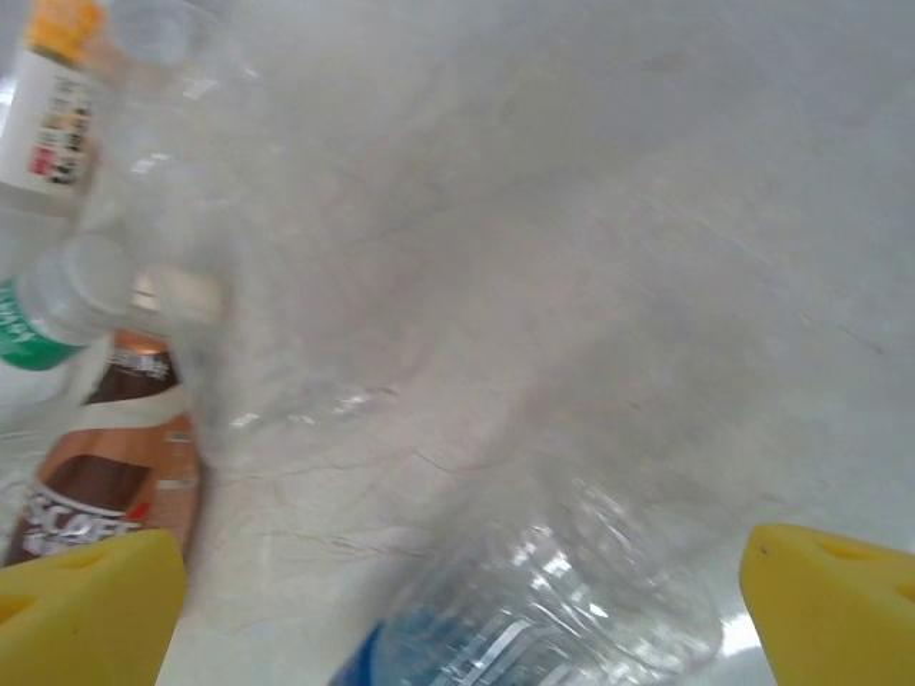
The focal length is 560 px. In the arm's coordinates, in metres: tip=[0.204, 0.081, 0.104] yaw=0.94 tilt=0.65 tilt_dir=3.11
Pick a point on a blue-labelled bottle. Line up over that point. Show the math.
Blue-labelled bottle: pixel (572, 608)
Going straight down, the gripper lands at: (575, 469)
Error right in the image ≈ -0.003 m
Error up in the image ≈ -0.044 m
Image right, in the arm's axes = (cos(yaw), sin(yaw)) = (cos(0.94), sin(0.94)) = (0.590, 0.808)
Image up, in the arm's axes = (-sin(yaw), cos(yaw)) = (-0.808, 0.590)
Move = error right × image right + error up × image up = -0.003 × (0.590, 0.808) + (-0.044) × (-0.808, 0.590) = (0.034, -0.028) m
Target = tip + move = (0.204, 0.081) + (0.034, -0.028) = (0.238, 0.053) m
Length of the move = √(0.034² + (-0.028)²) = 0.044 m
Lined up before the move (within 0.02 m)? 0.044 ≥ 0.02, so no
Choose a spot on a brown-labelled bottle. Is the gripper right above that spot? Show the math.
Brown-labelled bottle: pixel (100, 479)
Going straight down, the gripper lands at: (575, 469)
Error right in the image ≈ -0.158 m
Error up in the image ≈ -0.004 m
Image right, in the arm's axes = (cos(yaw), sin(yaw)) = (cos(0.94), sin(0.94)) = (0.590, 0.808)
Image up, in the arm's axes = (-sin(yaw), cos(yaw)) = (-0.808, 0.590)
Move = error right × image right + error up × image up = -0.158 × (0.590, 0.808) + (-0.004) × (-0.808, 0.590) = (-0.090, -0.130) m
Target = tip + move = (0.204, 0.081) + (-0.090, -0.130) = (0.114, -0.049) m
Length of the move = √((-0.090)² + (-0.130)²) = 0.158 m
Lined up (within 0.02 m)? 0.158 ≥ 0.02, so no
